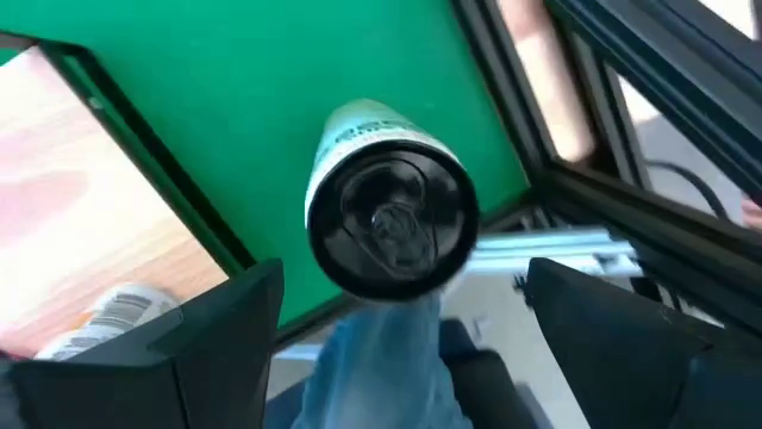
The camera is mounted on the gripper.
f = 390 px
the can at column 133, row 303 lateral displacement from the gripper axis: left by 15 cm
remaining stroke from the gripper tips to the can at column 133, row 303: 9 cm
